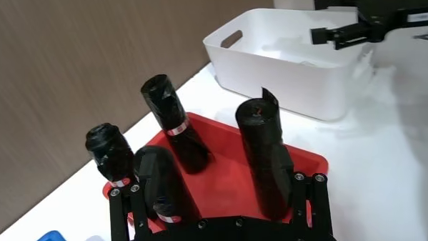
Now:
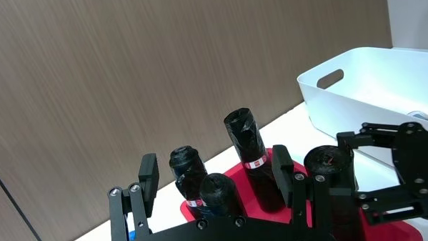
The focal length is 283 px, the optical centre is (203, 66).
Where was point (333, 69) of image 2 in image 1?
[234, 30]
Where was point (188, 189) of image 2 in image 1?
[113, 169]
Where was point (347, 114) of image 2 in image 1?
[252, 69]
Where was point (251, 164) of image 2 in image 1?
[174, 131]
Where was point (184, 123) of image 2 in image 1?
[89, 100]
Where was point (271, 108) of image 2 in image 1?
[179, 73]
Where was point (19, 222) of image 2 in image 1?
out of view
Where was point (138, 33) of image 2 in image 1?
out of view
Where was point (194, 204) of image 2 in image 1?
[120, 184]
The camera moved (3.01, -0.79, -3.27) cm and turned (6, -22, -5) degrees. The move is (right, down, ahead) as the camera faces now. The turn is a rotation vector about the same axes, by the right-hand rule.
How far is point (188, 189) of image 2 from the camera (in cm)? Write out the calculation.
Same point in image 1: (113, 169)
Lens distortion: small
With the camera's turn undone = (113, 169) rotated by (-6, 22, 5) degrees = (213, 194)
Parallax in x = 213 - 188 = 25 px
Pixels from centre = 213 - 203 = 10 px
Depth = (focal length * move right - pixels from centre * move ahead) / parallax = (283 * 3.01 - 10 * (-3.27)) / 25 = (851.83 - (-32.7)) / 25 = 884.53 / 25 = 35.4 cm
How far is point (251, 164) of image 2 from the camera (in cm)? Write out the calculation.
Same point in image 1: (174, 131)
Lens distortion: small
With the camera's turn undone = (174, 131) rotated by (-6, 22, 5) degrees = (278, 168)
Parallax in x = 278 - 251 = 27 px
Pixels from centre = 278 - 203 = 75 px
Depth = (focal length * move right - pixels from centre * move ahead) / parallax = (283 * 3.01 - 75 * (-3.27)) / 27 = (851.83 - (-245.25)) / 27 = 1097.08 / 27 = 40.6 cm
